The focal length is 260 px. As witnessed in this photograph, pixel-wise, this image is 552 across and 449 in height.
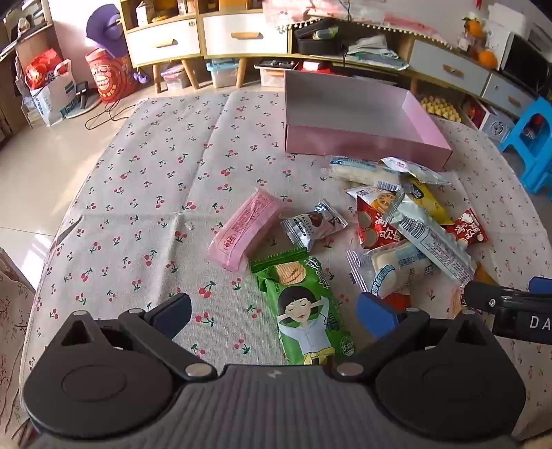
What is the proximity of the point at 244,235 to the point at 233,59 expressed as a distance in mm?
1140

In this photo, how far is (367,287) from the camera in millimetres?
198

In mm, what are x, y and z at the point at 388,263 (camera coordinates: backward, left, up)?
(-209, -101, -25)

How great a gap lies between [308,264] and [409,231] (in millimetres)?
106

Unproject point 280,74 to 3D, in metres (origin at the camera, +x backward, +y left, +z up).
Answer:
(-1.031, -0.031, 0.743)

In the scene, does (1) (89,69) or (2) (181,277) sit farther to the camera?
(1) (89,69)

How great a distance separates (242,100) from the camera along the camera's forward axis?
0.42 metres

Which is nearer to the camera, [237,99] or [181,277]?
[181,277]

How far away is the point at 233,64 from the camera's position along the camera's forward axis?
3.315 ft

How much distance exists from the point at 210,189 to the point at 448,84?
1.29 meters

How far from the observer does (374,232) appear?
0.24 meters

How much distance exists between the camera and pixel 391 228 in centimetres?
23.8

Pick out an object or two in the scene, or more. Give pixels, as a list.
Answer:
- floor tiles [41, 162]

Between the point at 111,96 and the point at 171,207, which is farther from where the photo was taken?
the point at 111,96

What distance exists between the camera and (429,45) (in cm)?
74.3

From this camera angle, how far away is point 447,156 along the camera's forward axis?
307mm

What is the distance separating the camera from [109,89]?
1059 millimetres

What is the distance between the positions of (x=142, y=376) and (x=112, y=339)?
3.8 cm
